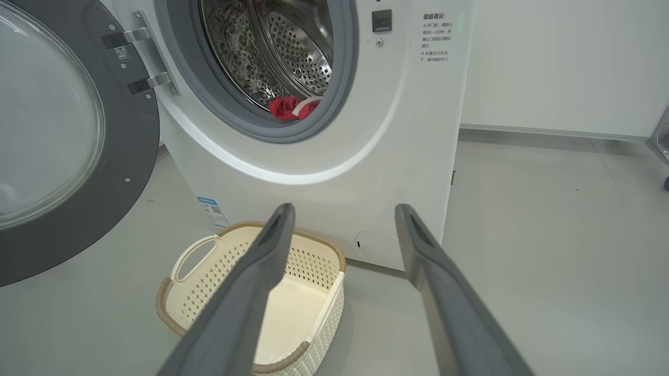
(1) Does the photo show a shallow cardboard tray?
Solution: no
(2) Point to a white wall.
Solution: (548, 62)
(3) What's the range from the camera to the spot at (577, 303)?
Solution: about 43.0 centimeters
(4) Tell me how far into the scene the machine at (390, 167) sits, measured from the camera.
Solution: about 36.2 centimeters
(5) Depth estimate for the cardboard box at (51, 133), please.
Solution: The camera can't see the cardboard box from here.
